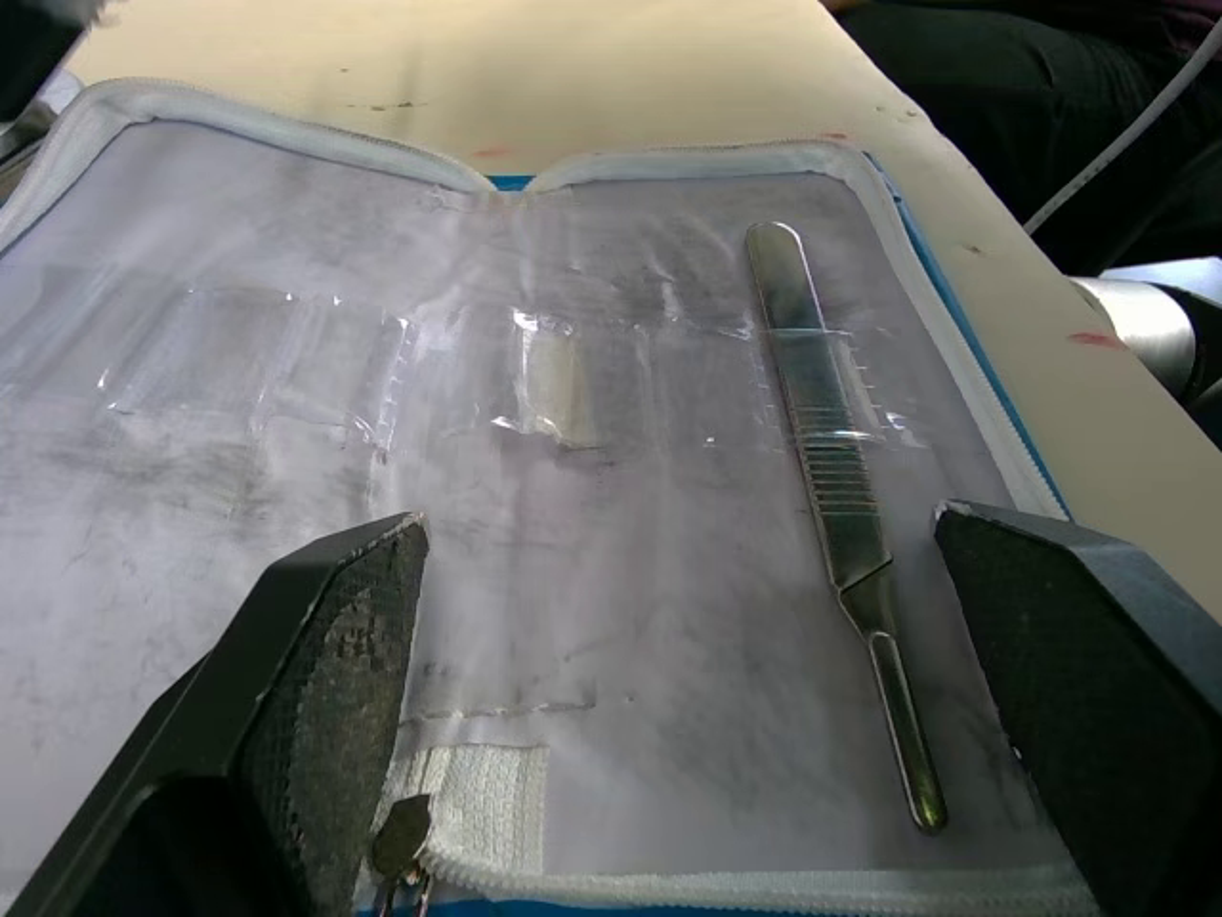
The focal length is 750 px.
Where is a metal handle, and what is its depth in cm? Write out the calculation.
Location: (923, 788)
Endpoints: (875, 631), (935, 832)
Size in pixels = sqrt((935 - 875)**2 + (832 - 631)**2) = 210 px
Actual size ~ 2.3 cm
Depth = focal length * actual size / size in pixels = 750 * 2.3 / 210 = 8.2 cm
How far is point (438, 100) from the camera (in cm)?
24.6
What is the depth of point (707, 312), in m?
0.14
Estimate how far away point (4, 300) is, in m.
0.13
